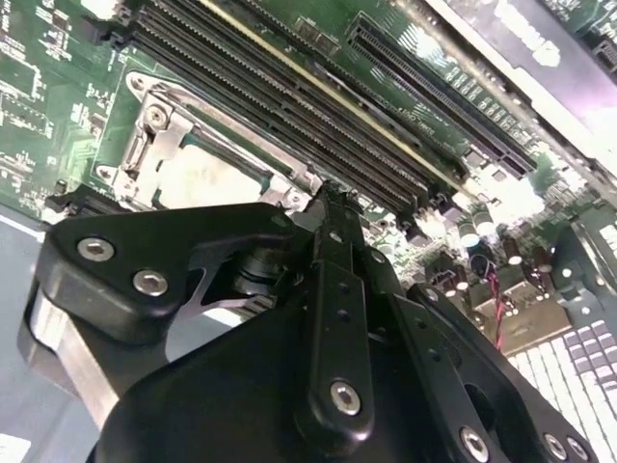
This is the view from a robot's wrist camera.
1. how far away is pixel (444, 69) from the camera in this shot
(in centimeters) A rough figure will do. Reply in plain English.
Pixel (444, 69) lies at roughly 14 centimeters from the camera.
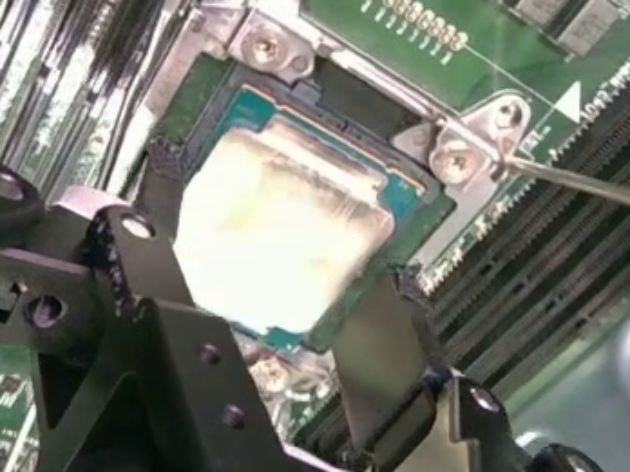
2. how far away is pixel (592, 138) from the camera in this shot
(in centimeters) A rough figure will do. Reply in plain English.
Pixel (592, 138) lies at roughly 16 centimeters from the camera.
